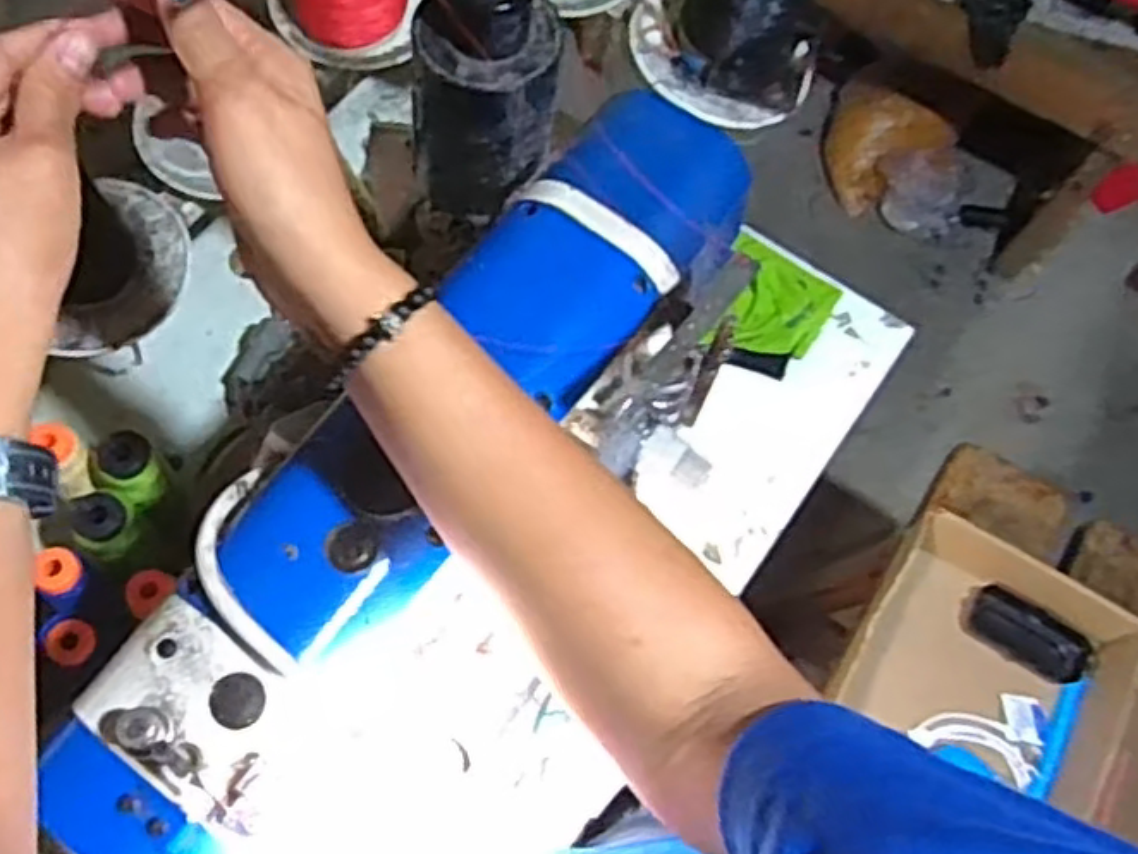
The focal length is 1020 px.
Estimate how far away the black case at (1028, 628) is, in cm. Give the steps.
Endpoints: (969, 603), (1089, 669)
Actual size ≈ 12.8 cm
Apparent size = √((1089 - 969)² + (669 - 603)²) = 137 px
Distance = focal length × actual size / apparent size = 1020 × 12.8 / 137 = 95.3 cm
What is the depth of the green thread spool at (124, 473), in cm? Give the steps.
Endpoints: (90, 468), (167, 468)
Actual size ≈ 5.3 cm
Apparent size = 167 - 90 = 77 px
Distance = focal length × actual size / apparent size = 1020 × 5.3 / 77 = 70.2 cm
